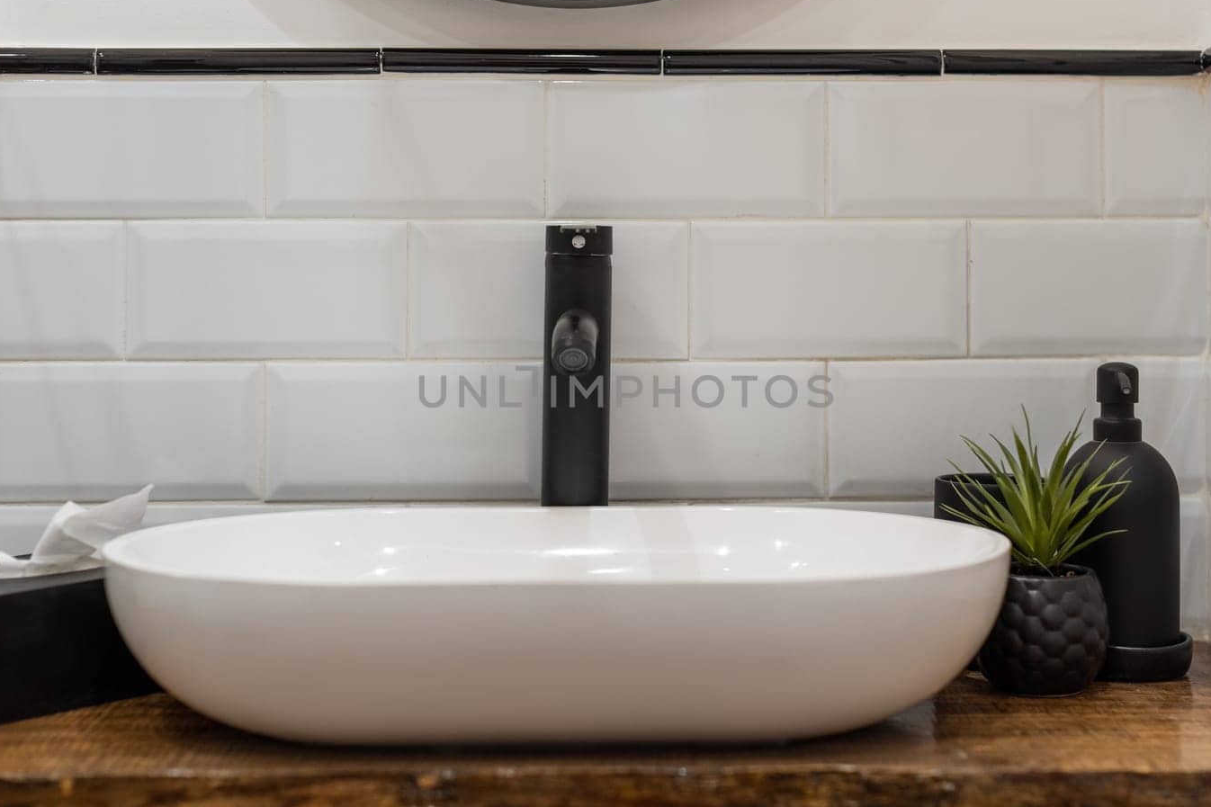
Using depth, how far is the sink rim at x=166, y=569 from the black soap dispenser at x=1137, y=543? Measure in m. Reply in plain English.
Around 0.64 m.
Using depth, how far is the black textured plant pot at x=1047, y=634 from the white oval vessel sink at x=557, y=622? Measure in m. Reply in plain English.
Around 0.35 m.
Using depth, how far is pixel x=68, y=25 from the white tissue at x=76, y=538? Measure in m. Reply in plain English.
Around 0.42 m.
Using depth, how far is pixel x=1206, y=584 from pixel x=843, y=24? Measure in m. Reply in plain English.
Around 0.51 m.
